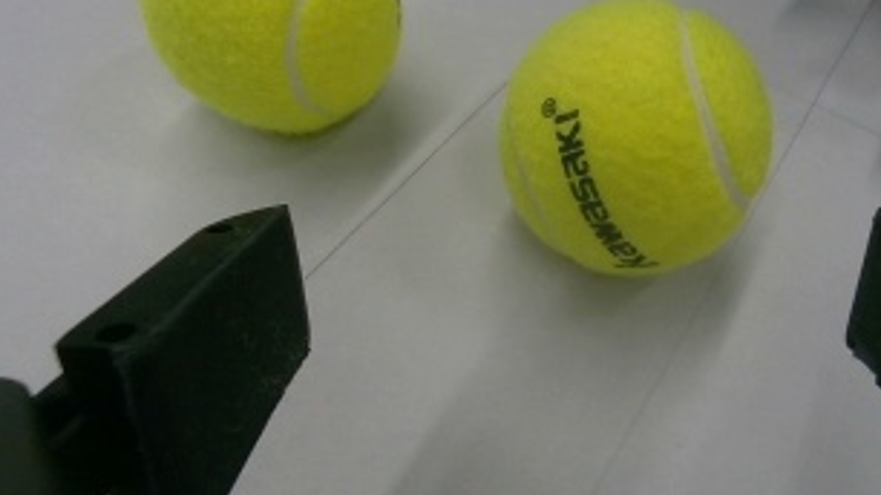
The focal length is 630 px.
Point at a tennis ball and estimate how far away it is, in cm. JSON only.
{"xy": [637, 110], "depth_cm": 12.9}
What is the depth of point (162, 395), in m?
0.06
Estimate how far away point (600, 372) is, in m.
0.16
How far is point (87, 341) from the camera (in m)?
0.06
